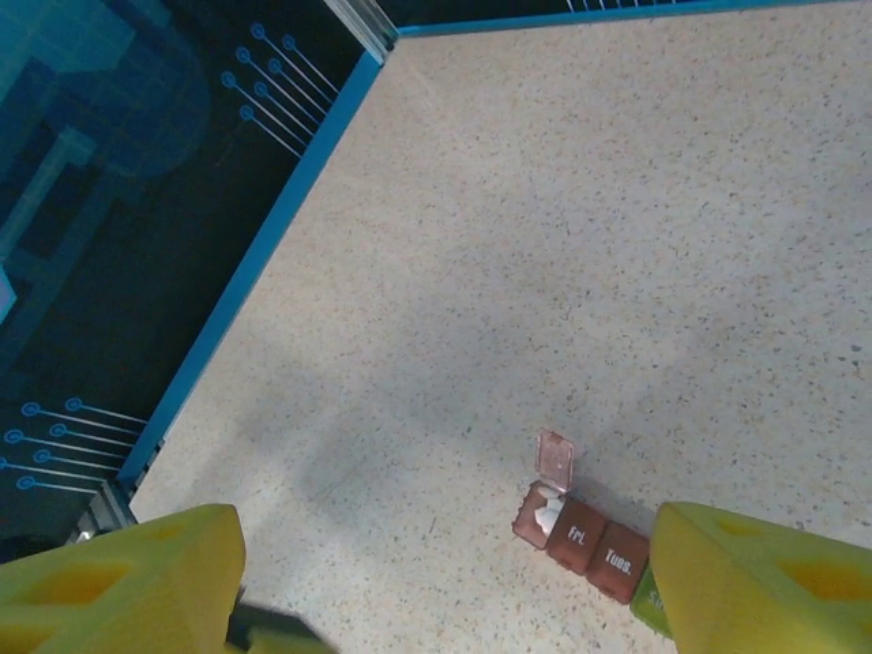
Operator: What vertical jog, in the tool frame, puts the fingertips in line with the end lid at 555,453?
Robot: down 5.6 in
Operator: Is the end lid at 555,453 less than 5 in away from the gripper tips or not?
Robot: no
